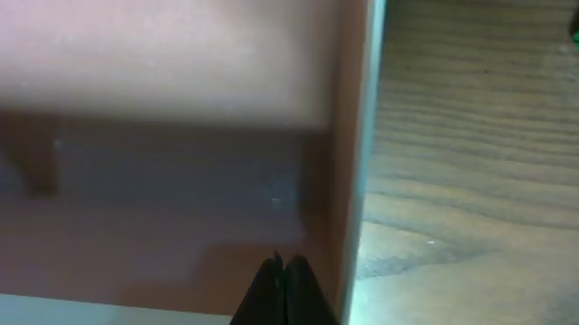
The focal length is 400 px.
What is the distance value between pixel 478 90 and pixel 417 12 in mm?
41

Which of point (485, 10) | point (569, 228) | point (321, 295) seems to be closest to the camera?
point (321, 295)

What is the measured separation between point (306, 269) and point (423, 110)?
0.355 feet

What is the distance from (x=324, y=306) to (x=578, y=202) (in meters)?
0.158

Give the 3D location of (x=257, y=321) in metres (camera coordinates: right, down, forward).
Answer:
(-0.005, 0.025, 0.064)

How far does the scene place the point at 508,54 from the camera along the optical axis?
6.29 inches

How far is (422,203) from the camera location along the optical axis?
17.8 cm

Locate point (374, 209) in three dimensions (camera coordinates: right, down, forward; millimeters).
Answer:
(38, 21, 181)

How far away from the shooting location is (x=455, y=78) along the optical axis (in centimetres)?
16.4

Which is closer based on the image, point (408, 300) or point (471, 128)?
point (471, 128)

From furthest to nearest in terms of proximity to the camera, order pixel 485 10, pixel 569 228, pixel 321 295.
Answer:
pixel 569 228 → pixel 485 10 → pixel 321 295

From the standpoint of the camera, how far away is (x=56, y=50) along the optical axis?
6.70 inches

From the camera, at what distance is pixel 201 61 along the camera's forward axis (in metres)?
0.167

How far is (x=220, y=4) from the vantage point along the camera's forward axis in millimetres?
161

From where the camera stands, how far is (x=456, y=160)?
0.566 feet

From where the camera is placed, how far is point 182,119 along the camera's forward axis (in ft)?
0.572

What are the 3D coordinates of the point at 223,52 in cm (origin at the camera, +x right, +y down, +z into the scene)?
(-2.8, -4.7, 16.6)

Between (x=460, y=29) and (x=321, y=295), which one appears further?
(x=460, y=29)

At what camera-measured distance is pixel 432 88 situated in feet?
0.543

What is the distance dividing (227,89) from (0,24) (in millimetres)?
105

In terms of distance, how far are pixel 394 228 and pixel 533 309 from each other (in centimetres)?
7.7

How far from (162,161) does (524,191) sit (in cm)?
16.1
